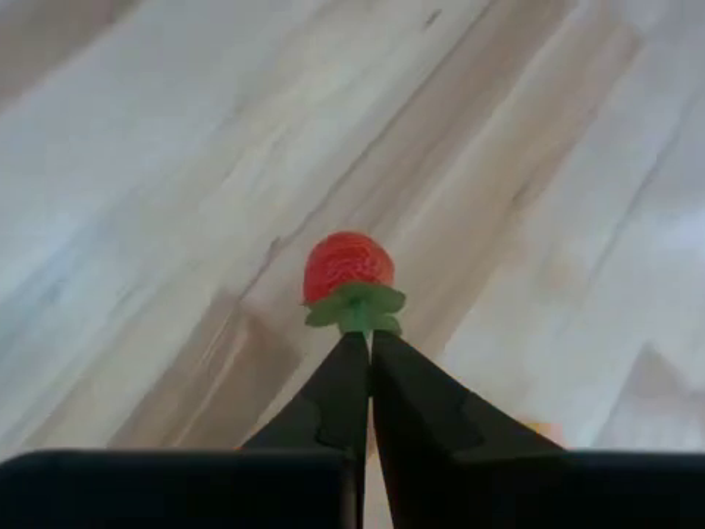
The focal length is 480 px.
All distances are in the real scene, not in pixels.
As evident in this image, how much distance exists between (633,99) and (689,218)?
2.84 inches

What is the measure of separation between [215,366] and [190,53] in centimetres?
11.7

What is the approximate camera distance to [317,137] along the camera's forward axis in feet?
0.631

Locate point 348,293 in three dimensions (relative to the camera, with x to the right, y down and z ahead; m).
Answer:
(-0.001, 0.008, 0.127)

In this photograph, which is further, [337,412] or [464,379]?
[464,379]

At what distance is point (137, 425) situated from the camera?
0.500 feet

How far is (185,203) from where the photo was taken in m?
0.169

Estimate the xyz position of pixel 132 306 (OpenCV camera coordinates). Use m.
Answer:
(-0.074, 0.014, 0.157)

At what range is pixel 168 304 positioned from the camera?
0.530ft

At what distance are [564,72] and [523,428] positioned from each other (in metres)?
0.237

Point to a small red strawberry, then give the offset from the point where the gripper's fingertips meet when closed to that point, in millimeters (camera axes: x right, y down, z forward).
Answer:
(347, 271), offset (-7, -18, 22)

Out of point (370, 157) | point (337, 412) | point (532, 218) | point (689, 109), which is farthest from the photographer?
point (689, 109)

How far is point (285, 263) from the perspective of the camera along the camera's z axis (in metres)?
0.179

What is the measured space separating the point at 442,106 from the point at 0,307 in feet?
0.619

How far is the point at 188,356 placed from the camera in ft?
0.529

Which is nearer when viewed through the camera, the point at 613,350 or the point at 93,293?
the point at 93,293

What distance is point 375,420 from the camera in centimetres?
9.2

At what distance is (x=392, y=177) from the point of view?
0.664 feet
